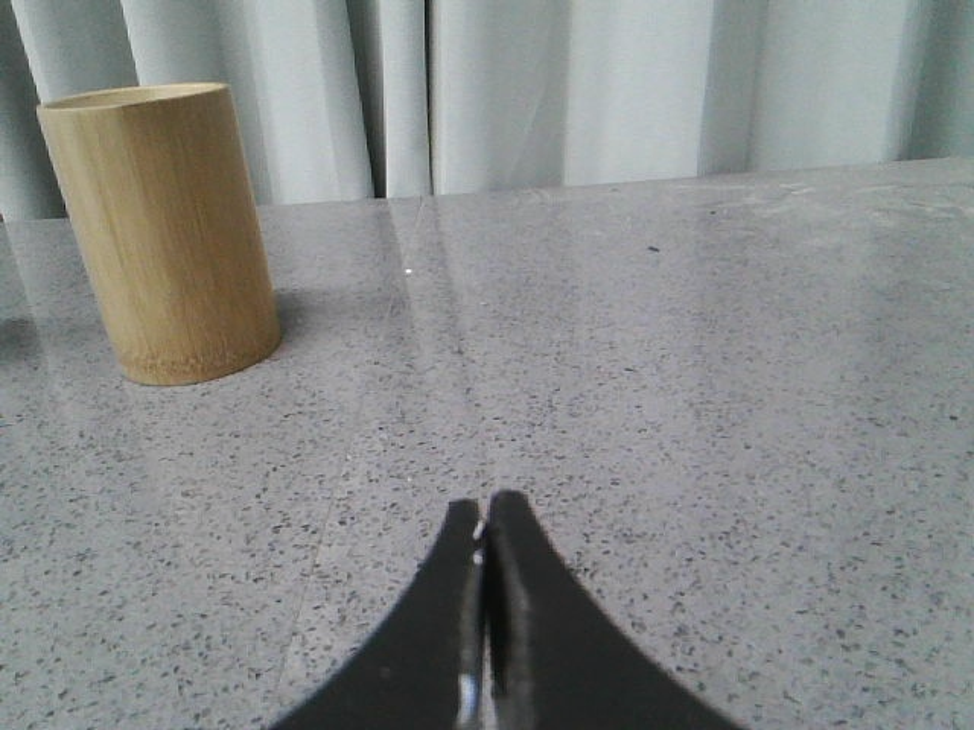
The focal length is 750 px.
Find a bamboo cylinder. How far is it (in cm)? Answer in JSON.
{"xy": [160, 228], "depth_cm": 32.4}
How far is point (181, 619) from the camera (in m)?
0.221
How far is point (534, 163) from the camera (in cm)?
68.9
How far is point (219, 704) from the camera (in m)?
0.194
